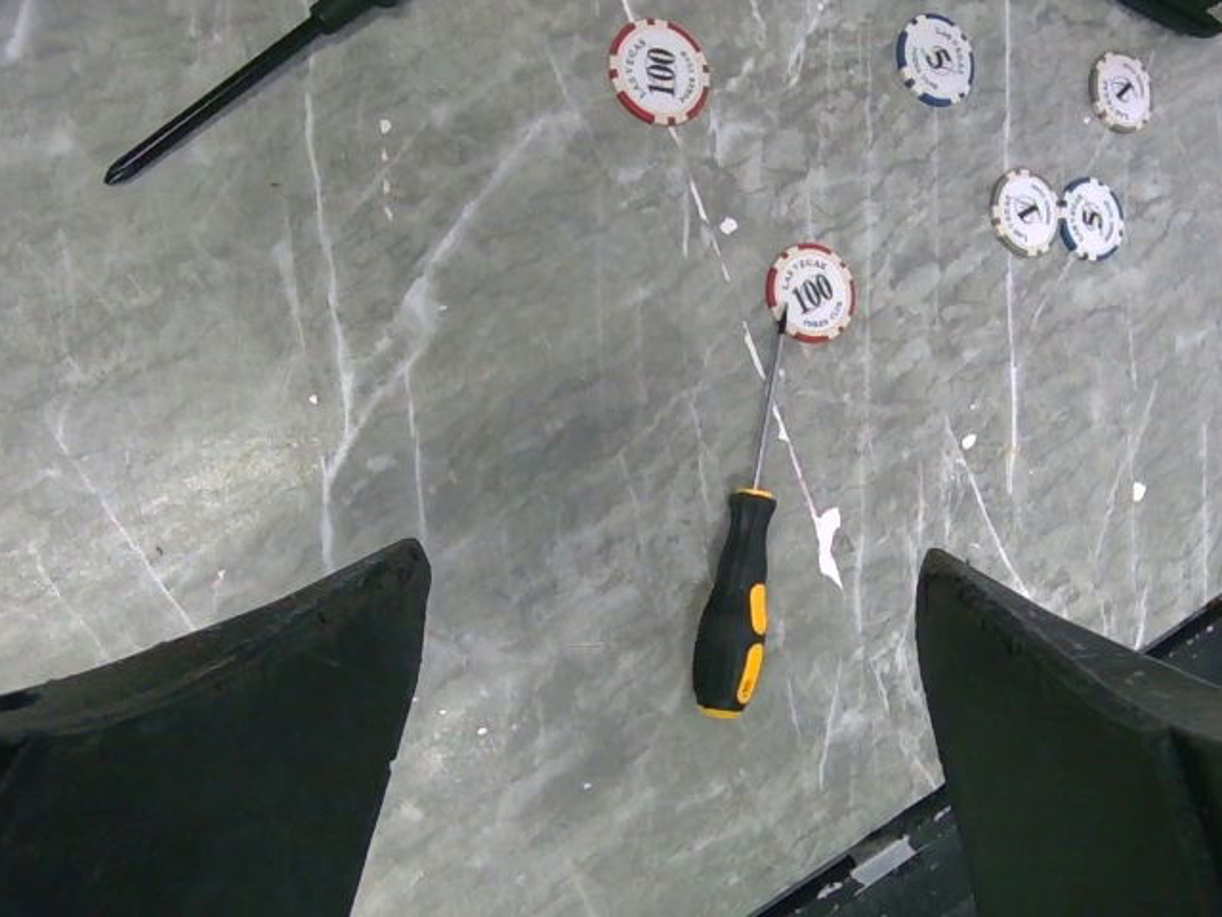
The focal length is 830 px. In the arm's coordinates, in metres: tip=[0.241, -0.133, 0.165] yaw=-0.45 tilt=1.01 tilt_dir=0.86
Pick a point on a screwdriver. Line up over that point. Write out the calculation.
Screwdriver: at (732, 631)
Where the gripper would land: (522, 538)
Error right in the image ≈ 0.072 m
Error up in the image ≈ -0.033 m
Image right, in the arm's axes = (cos(yaw), sin(yaw)) = (cos(-0.45), sin(-0.45)) = (0.900, -0.435)
Image up, in the arm's axes = (-sin(yaw), cos(yaw)) = (0.435, 0.900)
Move = error right × image right + error up × image up = 0.072 × (0.900, -0.435) + (-0.033) × (0.435, 0.900) = (0.050, -0.061) m
Target = tip + move = (0.241, -0.133) + (0.050, -0.061) = (0.291, -0.194) m
Length of the move = √(0.050² + (-0.061)²) = 0.079 m
Lined up already (within 0.02 m)? 0.079 ≥ 0.02, so no
